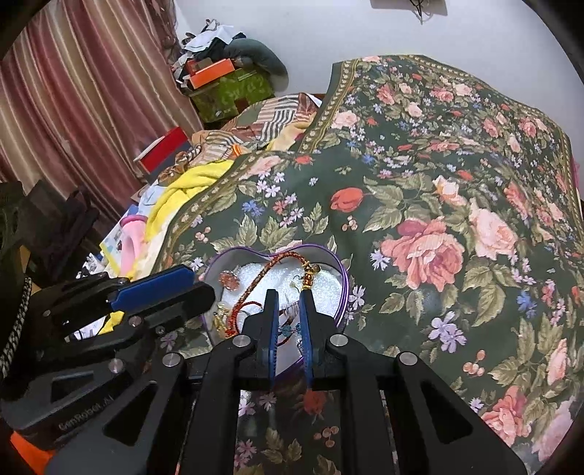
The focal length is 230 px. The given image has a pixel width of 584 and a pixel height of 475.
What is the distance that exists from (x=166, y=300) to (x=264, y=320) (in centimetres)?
5.2

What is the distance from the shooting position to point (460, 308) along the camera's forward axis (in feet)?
0.343

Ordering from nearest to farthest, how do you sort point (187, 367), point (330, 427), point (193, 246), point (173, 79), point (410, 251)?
point (187, 367), point (330, 427), point (410, 251), point (193, 246), point (173, 79)

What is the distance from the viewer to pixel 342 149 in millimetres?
354

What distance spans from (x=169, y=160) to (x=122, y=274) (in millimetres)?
632

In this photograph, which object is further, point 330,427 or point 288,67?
point 288,67

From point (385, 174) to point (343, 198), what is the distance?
0.054m

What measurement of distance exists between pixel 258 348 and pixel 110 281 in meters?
0.113

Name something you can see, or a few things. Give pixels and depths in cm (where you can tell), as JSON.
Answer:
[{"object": "red-and-gold cord necklace", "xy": [258, 279]}, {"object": "heart-shaped box", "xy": [338, 272], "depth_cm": 14.7}, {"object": "reddish ornament", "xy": [228, 280], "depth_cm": 15.4}]

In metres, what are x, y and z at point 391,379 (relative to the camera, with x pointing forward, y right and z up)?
(0.061, 0.037, -0.047)

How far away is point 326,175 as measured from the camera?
214mm

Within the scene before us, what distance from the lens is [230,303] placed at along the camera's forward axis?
0.499 feet

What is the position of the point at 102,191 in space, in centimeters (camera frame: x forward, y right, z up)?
(115.0, -125.6, 34.6)

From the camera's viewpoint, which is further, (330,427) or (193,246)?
(193,246)

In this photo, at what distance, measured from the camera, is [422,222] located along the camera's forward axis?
0.480 ft

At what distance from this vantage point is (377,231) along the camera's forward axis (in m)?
0.155

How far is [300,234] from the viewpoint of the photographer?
19.3cm

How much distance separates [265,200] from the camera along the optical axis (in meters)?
0.230
